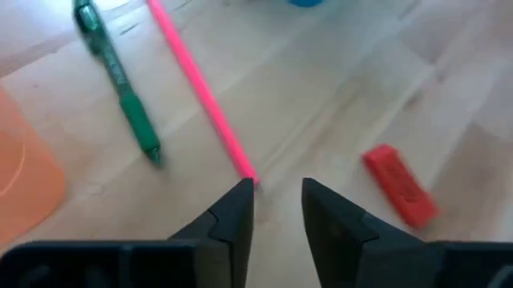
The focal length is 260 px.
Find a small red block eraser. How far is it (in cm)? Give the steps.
Pixel: (400, 184)
Opposite edges: (372, 148), (428, 224)
Size in the image = sqrt((428 - 372)**2 + (224 - 148)**2) = 94 px
Actual size ~ 5.5 cm
Depth = focal length * actual size / size in the image = 260 * 5.5 / 94 = 15.2 cm
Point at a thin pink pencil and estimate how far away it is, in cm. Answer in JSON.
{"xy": [202, 90], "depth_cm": 16.3}
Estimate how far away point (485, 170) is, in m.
0.177
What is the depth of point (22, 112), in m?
0.140
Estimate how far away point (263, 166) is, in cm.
15.2
